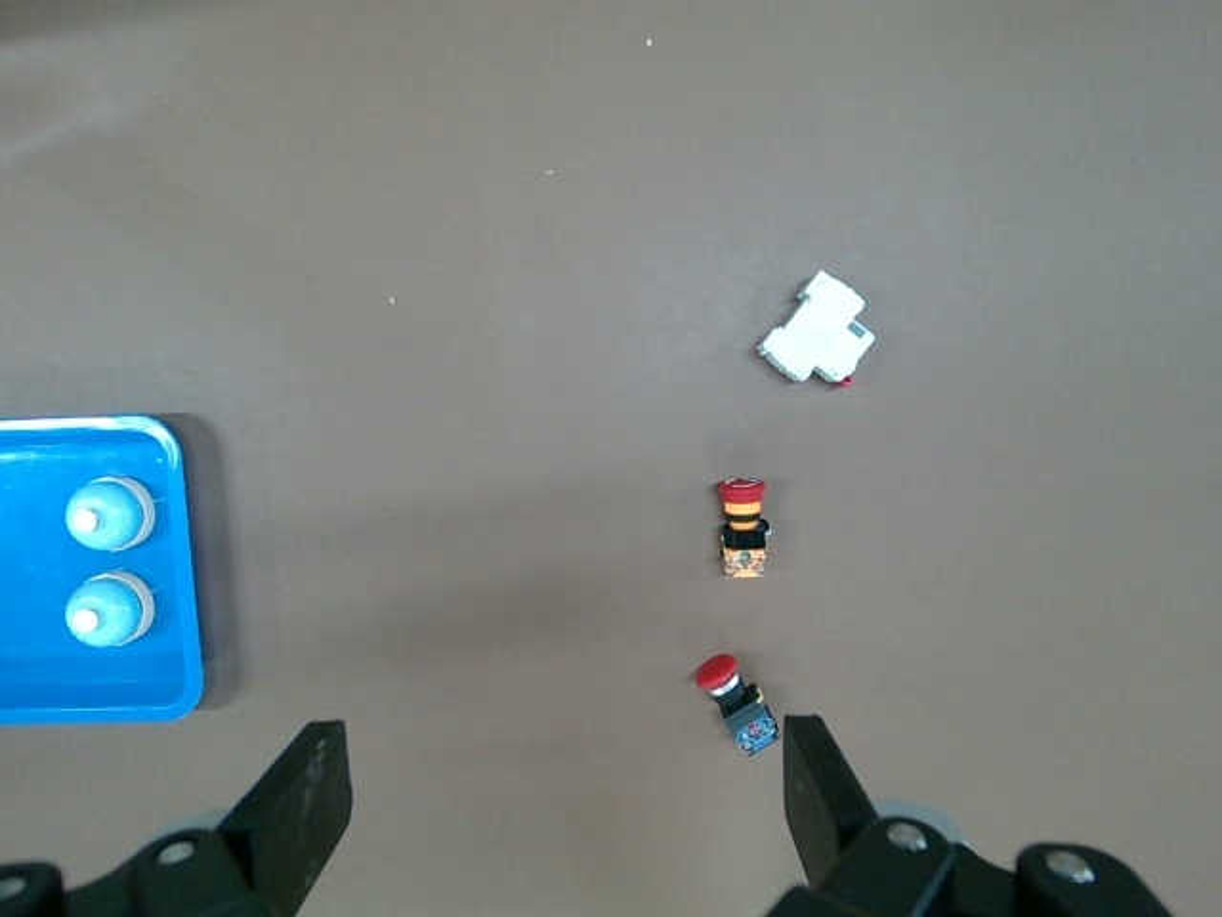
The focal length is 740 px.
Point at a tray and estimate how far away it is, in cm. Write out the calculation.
Position in the image: (58, 679)
Opposite edges: (102, 417), (102, 721)
Apparent size = 721 - 417 = 304 px
Actual size ~ 26.5 cm
Distance from the camera = focal length * actual size / apparent size = 740 * 26.5 / 304 = 64.5 cm
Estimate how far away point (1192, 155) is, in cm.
57.4
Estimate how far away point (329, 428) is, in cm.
62.9
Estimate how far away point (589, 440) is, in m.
0.620
